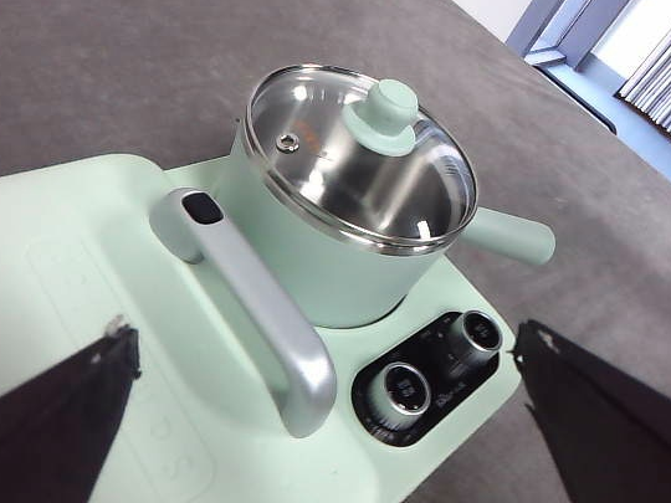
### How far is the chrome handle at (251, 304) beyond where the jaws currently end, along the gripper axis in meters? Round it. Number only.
0.13

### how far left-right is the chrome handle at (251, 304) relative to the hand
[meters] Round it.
left by 0.04

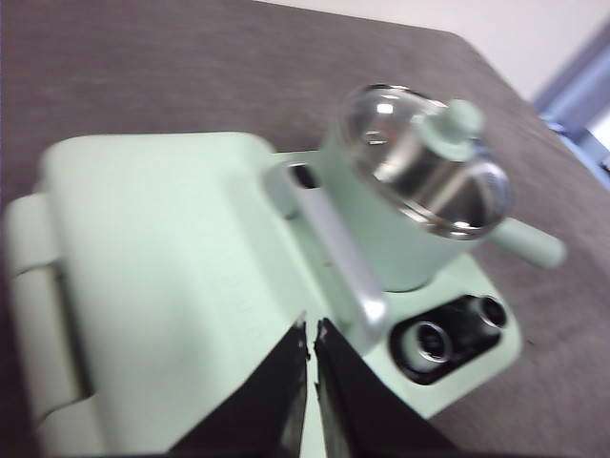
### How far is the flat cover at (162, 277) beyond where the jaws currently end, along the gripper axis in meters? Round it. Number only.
0.12

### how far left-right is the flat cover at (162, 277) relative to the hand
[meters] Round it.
left by 0.09

